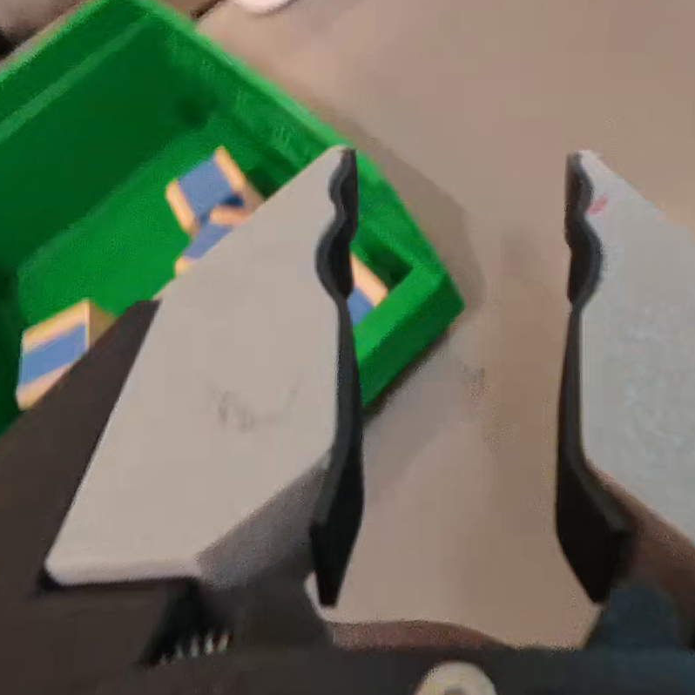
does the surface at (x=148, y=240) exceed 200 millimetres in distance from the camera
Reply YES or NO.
YES

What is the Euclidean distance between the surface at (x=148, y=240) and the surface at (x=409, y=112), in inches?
It comes to 6.9 inches.

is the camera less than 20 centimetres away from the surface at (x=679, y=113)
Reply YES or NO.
NO

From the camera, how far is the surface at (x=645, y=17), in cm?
34.4 centimetres.

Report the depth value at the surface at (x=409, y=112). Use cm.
Somewhere near 39.8 centimetres.

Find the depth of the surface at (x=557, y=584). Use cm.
It's about 25.4 centimetres away.

